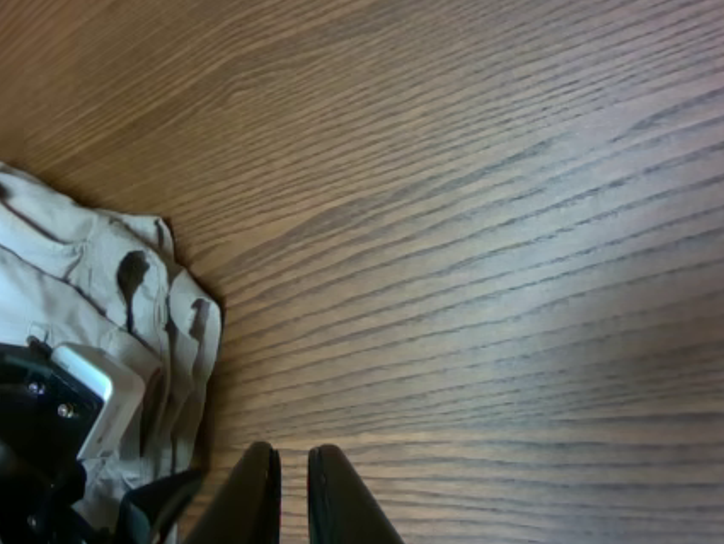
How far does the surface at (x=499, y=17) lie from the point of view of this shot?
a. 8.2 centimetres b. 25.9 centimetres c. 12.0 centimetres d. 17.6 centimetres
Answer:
b.
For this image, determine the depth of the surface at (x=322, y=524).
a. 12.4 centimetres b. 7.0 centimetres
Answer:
b.
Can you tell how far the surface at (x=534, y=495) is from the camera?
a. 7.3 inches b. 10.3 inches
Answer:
b.
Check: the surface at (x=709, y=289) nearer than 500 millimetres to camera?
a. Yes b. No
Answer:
a.
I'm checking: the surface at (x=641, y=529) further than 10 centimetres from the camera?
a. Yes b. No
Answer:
a.
